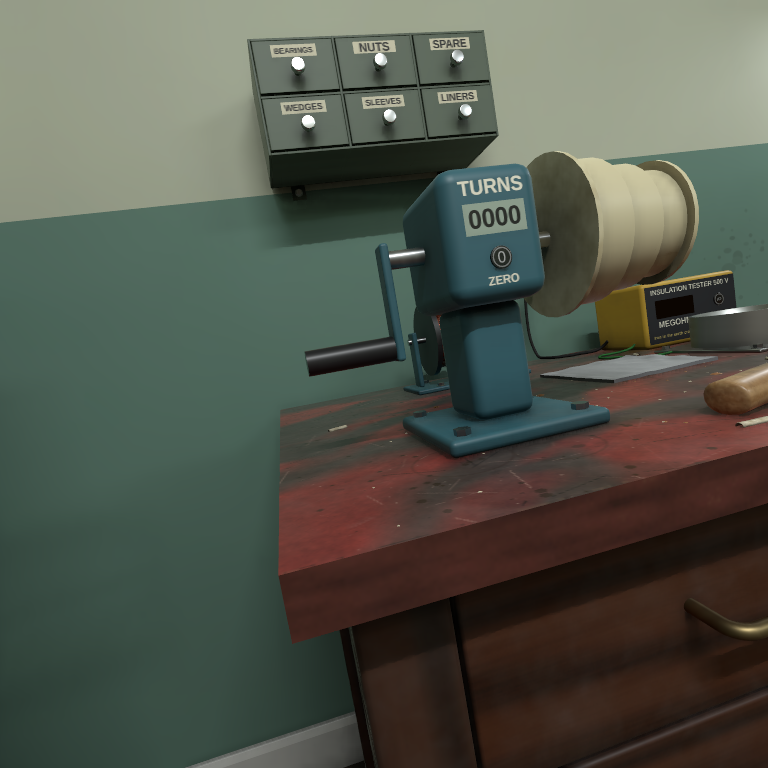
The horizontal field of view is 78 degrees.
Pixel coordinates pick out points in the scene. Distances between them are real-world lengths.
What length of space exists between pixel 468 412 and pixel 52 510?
806mm

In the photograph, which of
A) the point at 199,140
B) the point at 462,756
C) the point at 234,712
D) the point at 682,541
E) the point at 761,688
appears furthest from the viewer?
the point at 234,712

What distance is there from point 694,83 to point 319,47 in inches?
34.67

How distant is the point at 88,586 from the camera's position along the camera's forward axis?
2.797 feet

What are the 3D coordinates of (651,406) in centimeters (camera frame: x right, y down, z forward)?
(23.7, 2.0, 41.6)

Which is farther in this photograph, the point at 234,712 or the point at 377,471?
the point at 234,712

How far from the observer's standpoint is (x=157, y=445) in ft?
2.83

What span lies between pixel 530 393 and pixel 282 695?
87.8 cm

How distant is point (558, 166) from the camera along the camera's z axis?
404 millimetres

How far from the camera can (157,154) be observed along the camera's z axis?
83.6 centimetres

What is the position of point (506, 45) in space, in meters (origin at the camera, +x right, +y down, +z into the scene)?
(0.251, -0.694, 0.962)

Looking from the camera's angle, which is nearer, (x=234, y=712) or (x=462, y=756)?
(x=462, y=756)

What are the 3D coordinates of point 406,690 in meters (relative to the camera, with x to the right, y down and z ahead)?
(0.013, 0.180, 0.275)

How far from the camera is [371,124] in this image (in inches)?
29.99

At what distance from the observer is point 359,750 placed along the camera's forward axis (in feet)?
3.17

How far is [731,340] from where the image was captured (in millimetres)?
653

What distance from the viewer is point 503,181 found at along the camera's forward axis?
0.36m

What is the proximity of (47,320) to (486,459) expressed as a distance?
826mm

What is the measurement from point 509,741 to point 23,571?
0.90 m

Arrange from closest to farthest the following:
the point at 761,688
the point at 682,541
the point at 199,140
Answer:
the point at 682,541 → the point at 761,688 → the point at 199,140

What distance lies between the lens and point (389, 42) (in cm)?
76.0

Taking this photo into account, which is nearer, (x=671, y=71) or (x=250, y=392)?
(x=250, y=392)

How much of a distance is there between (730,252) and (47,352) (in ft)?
4.78
